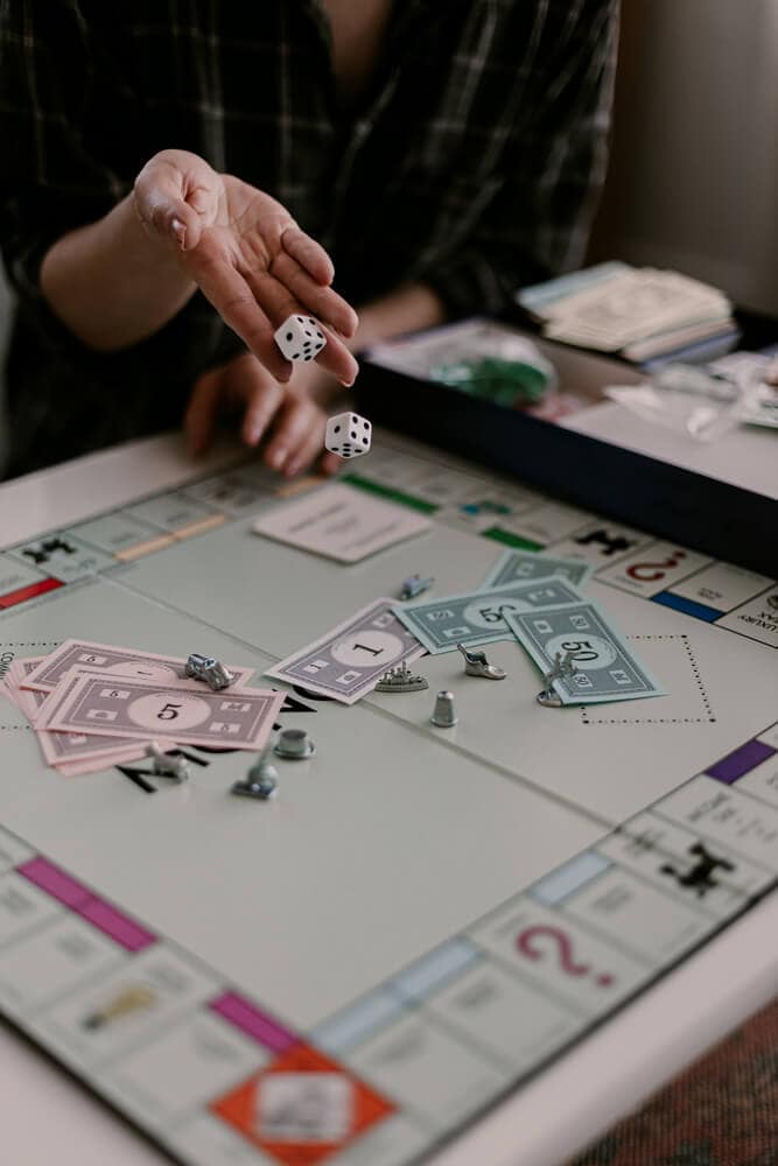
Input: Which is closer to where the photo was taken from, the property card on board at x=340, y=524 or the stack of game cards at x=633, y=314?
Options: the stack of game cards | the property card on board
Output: the property card on board
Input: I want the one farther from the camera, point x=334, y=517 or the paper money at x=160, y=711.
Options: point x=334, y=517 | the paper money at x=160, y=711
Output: point x=334, y=517
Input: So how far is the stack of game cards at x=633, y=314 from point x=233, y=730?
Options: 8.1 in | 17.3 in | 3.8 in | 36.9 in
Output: 17.3 in
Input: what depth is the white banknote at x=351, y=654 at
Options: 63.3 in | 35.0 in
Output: 35.0 in
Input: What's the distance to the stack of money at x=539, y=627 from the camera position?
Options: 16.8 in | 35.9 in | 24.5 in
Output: 35.9 in
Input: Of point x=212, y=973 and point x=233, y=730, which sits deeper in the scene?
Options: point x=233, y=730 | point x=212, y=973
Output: point x=233, y=730
